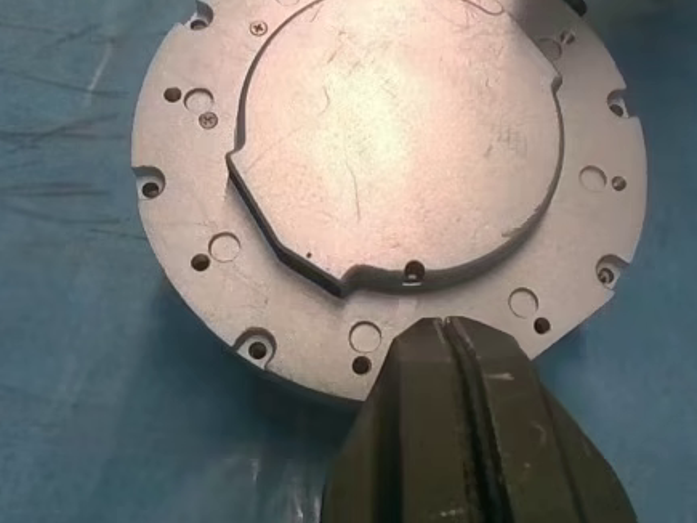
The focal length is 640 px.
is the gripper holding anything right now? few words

Nothing visible between the fingers

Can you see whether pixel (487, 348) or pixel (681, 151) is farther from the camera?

pixel (681, 151)

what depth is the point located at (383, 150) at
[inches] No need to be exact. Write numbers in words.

four inches

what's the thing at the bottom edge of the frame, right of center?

dark gripper fingers

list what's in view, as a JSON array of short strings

["round silver metal part with holes", "dark gripper", "blue work surface", "small screws"]

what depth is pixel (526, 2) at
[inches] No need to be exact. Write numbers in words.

five inches

